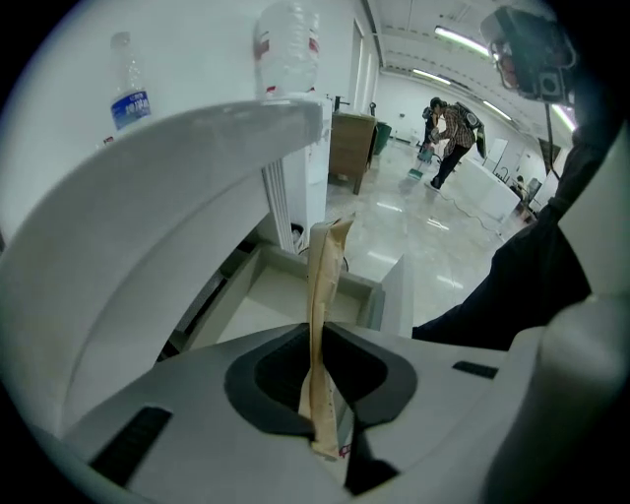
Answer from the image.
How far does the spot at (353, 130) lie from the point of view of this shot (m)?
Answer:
1.030m
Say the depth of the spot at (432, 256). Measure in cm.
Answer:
103.0cm
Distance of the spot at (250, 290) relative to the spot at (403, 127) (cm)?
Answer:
606.3cm
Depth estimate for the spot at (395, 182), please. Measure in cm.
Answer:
182.4cm
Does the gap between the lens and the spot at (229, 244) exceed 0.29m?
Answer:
no
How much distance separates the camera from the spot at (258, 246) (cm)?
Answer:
26.8cm
